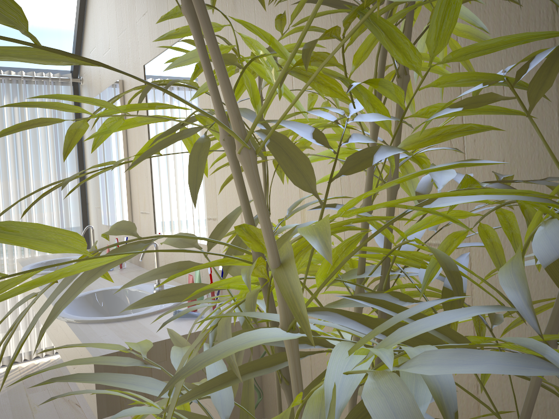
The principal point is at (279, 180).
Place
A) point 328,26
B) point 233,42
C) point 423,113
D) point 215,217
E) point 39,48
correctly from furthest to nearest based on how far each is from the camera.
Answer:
point 215,217 > point 233,42 > point 328,26 > point 423,113 > point 39,48

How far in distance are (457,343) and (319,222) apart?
0.19 metres

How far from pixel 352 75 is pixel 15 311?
10.7ft

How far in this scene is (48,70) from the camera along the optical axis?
3.70 m

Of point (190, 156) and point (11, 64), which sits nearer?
point (190, 156)

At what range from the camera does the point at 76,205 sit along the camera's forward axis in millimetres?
3661

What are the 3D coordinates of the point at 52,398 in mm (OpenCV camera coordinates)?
(-223, 214, 474)

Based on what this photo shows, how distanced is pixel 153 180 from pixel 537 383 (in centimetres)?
230

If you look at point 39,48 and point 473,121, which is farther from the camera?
point 473,121

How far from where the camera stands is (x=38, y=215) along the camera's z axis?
11.6 feet

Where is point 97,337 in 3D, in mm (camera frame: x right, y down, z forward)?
(-567, 492, 1510)

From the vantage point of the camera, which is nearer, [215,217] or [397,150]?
[397,150]

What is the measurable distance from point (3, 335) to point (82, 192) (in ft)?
3.74

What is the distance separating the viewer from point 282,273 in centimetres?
26

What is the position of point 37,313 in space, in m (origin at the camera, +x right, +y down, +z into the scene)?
(-0.18, 0.10, 0.36)

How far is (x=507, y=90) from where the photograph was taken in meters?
0.84

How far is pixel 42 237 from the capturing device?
0.25m

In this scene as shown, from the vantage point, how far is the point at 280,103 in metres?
1.44

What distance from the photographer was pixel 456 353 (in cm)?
20

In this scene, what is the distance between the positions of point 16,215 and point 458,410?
335cm

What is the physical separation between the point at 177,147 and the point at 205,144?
5.78 ft

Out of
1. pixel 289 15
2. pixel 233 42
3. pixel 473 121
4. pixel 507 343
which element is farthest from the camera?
pixel 233 42

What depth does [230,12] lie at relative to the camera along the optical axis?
5.45ft
